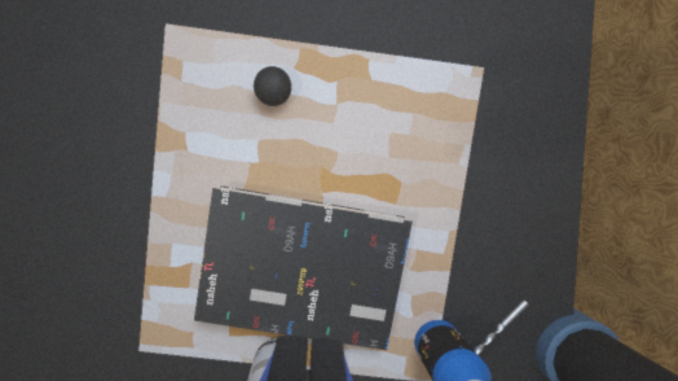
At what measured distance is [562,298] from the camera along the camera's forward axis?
444 millimetres

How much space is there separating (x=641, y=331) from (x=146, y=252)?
0.714 m

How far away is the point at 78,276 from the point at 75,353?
9.2 cm

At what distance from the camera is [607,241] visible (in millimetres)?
645

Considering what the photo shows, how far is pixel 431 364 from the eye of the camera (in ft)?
1.226

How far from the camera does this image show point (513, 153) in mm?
425

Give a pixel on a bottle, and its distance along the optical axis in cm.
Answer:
(456, 369), 34.7 cm

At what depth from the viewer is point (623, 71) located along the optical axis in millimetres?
617

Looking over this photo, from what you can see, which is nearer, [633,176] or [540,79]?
[540,79]

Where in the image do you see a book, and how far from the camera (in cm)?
[302,267], 38.1 cm

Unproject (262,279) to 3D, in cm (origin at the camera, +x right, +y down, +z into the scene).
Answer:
(-8.2, 9.4, 37.9)

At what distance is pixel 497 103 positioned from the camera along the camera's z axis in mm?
419

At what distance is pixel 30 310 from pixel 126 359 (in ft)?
0.399

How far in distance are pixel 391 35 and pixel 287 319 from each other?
325 mm

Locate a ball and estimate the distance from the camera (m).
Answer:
(272, 86), 0.359 m

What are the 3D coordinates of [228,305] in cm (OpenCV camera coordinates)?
(-11.8, 12.2, 37.8)

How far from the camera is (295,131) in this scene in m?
0.403

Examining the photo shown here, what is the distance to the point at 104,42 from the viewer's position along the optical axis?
380mm
